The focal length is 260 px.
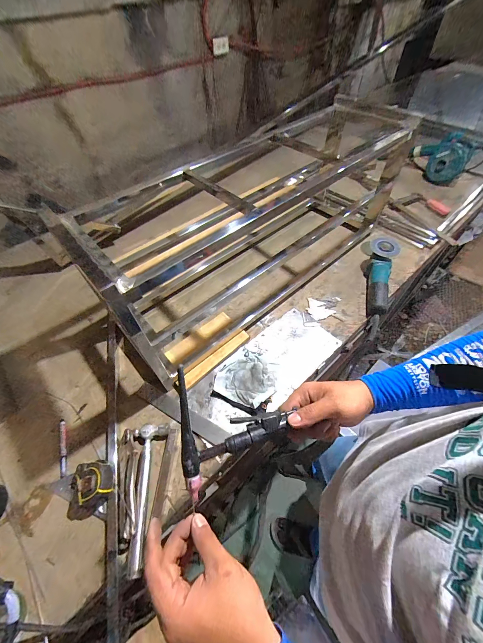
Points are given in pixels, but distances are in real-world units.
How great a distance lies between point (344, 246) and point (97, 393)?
0.989 meters

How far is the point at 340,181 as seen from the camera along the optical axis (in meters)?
1.161

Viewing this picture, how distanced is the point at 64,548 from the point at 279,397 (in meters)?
0.545

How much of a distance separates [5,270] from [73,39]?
0.958 meters

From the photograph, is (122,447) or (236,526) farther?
(236,526)

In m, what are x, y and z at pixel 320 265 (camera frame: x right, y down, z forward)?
(0.294, -0.209, 0.975)

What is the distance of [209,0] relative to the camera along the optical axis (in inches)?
40.55

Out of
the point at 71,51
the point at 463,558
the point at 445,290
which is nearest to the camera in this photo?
the point at 463,558

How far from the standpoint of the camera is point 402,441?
30.2 cm

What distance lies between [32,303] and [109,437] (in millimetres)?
574

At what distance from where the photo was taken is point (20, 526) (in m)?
0.544

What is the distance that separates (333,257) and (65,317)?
96.6 centimetres

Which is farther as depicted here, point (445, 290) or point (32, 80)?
point (445, 290)

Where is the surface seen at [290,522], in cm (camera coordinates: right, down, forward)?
(21.0, 86.9, 112.6)

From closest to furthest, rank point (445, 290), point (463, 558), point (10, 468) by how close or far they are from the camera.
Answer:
point (463, 558)
point (10, 468)
point (445, 290)

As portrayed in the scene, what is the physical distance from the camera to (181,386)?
0.354 meters

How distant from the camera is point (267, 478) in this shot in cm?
123.2

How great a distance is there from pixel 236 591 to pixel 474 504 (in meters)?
0.229

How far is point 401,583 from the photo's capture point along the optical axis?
23.5 centimetres

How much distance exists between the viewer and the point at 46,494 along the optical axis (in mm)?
571

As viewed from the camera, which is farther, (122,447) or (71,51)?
(71,51)

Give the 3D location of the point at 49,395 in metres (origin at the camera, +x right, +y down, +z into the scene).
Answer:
(-0.514, 0.197, 0.699)

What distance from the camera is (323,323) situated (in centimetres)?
82.4
